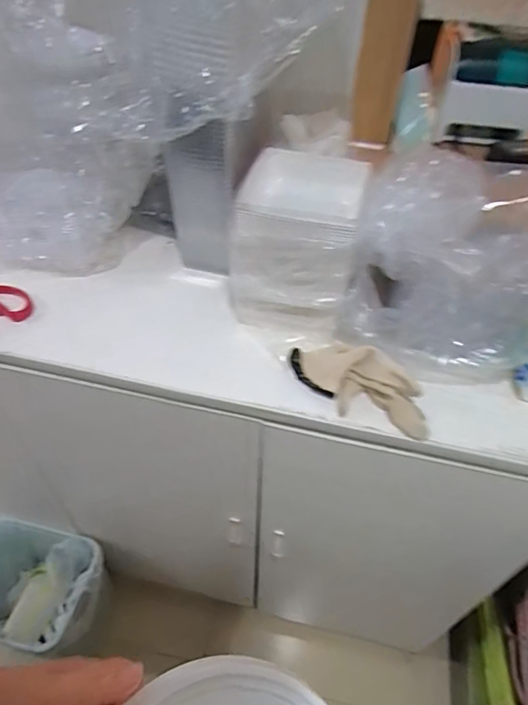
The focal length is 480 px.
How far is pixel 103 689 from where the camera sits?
29.5 centimetres

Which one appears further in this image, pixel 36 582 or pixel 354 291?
pixel 36 582

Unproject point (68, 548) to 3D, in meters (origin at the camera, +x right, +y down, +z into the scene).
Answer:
(-0.413, 0.414, 1.010)

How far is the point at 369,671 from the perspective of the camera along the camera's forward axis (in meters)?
1.168

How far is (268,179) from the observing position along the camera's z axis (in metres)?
0.582

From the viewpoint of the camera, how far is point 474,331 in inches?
19.88

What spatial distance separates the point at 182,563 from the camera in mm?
1096

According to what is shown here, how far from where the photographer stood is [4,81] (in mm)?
621

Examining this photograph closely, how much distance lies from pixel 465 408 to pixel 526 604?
0.431 m

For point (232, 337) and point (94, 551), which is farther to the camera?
point (94, 551)

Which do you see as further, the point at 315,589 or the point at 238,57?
the point at 315,589

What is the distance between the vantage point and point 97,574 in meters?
0.966

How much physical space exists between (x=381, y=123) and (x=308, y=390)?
1.357 ft

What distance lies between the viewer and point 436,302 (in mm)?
473

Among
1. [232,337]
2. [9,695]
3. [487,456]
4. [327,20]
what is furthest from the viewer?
[232,337]

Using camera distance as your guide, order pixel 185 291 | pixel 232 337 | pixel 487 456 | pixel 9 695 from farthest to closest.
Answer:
pixel 185 291, pixel 232 337, pixel 487 456, pixel 9 695

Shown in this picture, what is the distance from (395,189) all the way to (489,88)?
0.291m

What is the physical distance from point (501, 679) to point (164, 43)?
1.165m

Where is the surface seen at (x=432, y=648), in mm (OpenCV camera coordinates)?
(414, 727, 1156)

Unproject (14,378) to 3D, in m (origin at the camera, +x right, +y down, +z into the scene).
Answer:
(-0.465, 0.050, 0.895)

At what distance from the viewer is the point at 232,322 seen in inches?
24.46

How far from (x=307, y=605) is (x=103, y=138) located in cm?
104.1

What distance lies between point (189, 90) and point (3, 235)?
1.107 ft
